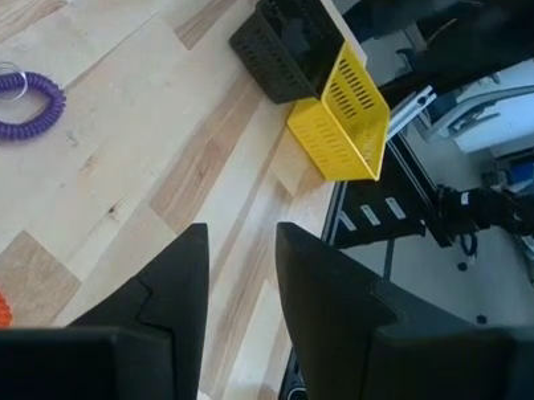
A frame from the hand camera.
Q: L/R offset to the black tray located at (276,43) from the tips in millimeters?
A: right 55 mm
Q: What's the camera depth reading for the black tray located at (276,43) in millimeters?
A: ~409 mm
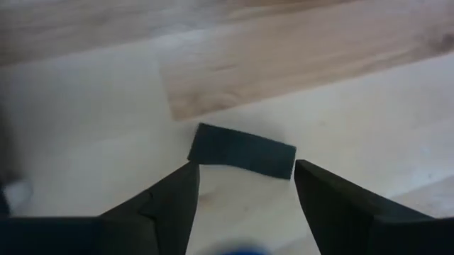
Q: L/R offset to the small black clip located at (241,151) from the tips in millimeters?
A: left 3 mm
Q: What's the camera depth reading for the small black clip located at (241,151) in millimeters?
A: ~126 mm
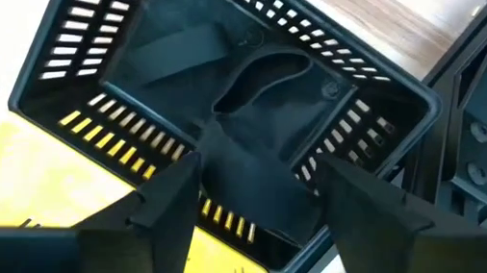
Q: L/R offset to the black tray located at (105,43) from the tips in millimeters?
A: left 79 mm
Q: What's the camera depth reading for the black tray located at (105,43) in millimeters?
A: ~171 mm
